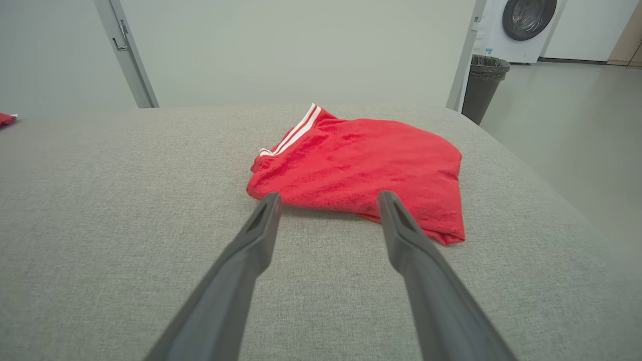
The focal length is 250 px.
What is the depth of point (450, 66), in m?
0.69
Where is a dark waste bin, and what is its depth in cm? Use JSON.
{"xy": [489, 68], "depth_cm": 107.5}
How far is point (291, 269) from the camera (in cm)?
19.7
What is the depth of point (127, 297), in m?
0.18
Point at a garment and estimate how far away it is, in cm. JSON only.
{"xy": [339, 159], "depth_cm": 26.0}
